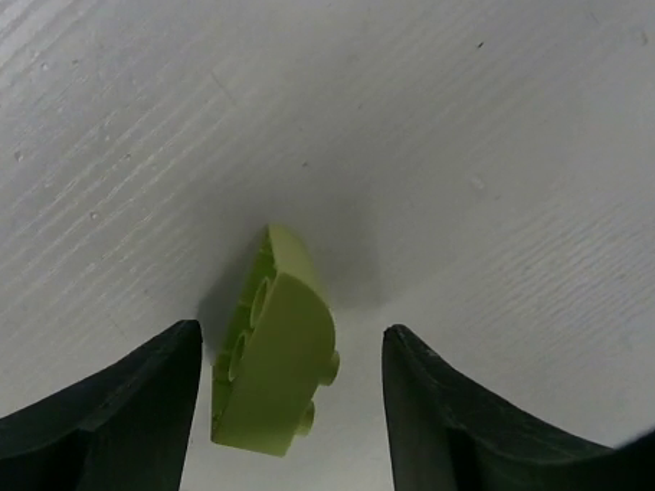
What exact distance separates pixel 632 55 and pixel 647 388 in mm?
110

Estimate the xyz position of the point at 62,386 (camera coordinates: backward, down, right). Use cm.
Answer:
(-15.1, 3.9, -7.4)

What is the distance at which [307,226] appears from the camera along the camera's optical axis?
0.481 feet

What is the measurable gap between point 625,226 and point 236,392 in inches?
4.69

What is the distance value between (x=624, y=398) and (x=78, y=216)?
180 millimetres

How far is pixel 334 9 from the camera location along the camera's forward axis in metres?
0.129

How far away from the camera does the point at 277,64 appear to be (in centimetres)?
13.1

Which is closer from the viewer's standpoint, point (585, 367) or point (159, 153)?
point (159, 153)

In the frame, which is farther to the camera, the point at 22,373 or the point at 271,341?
the point at 22,373

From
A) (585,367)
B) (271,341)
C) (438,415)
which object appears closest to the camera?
(438,415)

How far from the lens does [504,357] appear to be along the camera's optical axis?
174 mm

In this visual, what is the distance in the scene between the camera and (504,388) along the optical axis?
0.586 feet

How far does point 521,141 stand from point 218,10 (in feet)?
0.269

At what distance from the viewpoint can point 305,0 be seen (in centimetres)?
12.7

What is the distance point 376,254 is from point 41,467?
10.6 cm

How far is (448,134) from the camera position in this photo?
144 millimetres

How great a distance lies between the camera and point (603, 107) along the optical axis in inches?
5.87

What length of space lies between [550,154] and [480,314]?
4.9cm

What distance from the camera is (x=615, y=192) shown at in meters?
0.159

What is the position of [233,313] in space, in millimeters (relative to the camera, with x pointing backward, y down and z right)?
(-145, 18, -24)

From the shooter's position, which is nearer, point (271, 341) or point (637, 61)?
point (271, 341)

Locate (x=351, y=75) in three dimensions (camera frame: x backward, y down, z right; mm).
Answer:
(-135, -40, 6)

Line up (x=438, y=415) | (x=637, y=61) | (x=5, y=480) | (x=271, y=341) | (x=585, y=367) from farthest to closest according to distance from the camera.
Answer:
(x=585, y=367), (x=637, y=61), (x=271, y=341), (x=438, y=415), (x=5, y=480)
